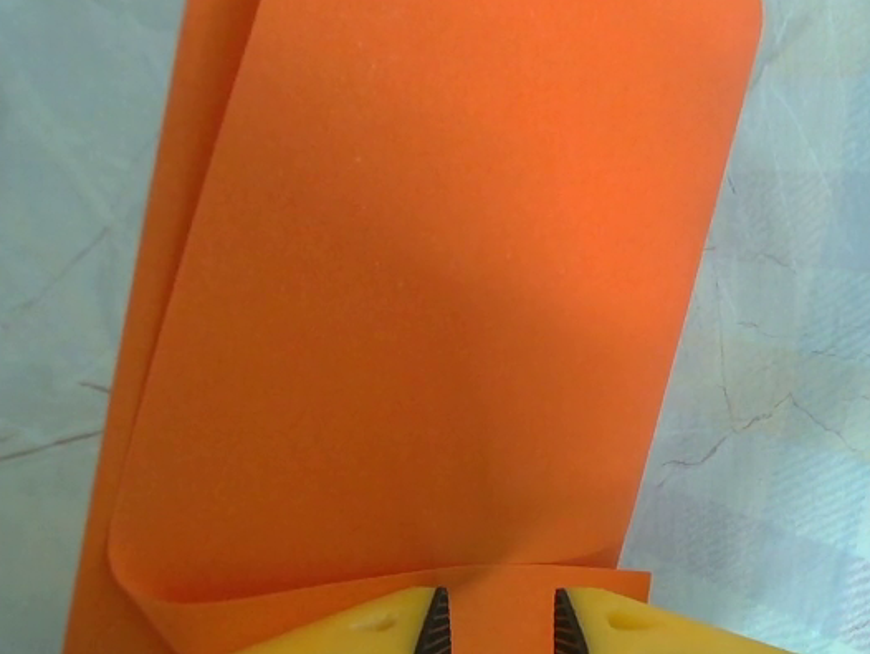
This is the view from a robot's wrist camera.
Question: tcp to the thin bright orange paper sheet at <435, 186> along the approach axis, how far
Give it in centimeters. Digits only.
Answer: 1.4

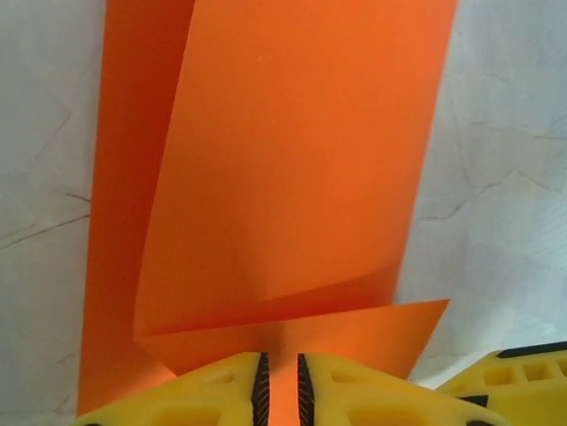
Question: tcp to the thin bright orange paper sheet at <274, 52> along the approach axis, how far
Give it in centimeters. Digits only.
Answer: 3.2

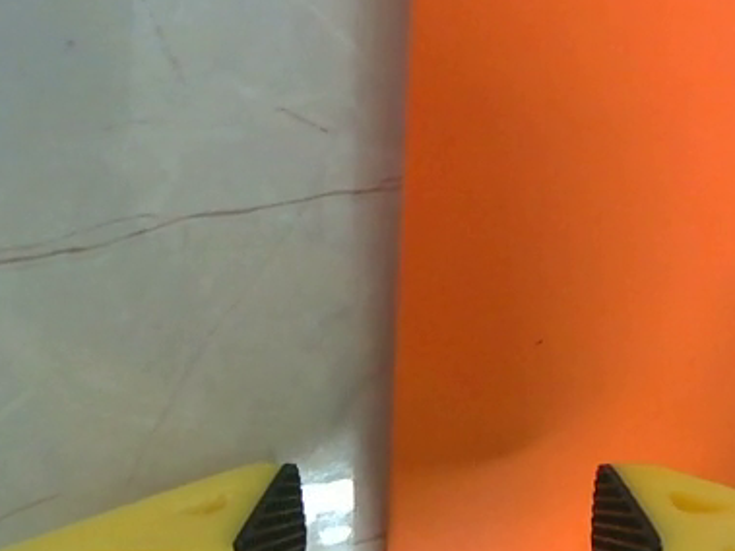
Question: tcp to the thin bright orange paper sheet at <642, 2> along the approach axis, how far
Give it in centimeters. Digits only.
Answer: 3.2

